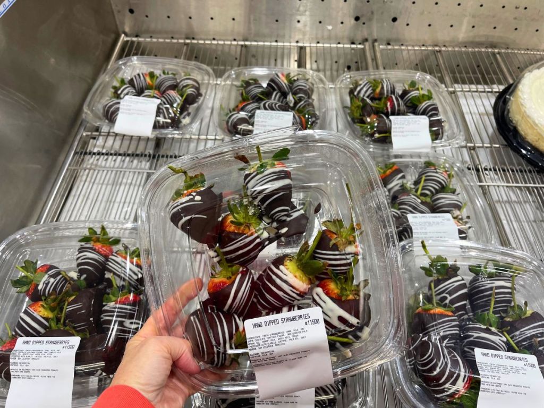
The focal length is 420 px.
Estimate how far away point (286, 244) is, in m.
0.39
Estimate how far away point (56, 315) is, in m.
0.42
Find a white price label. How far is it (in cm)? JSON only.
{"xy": [289, 352], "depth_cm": 31.6}
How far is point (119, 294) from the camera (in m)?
0.43
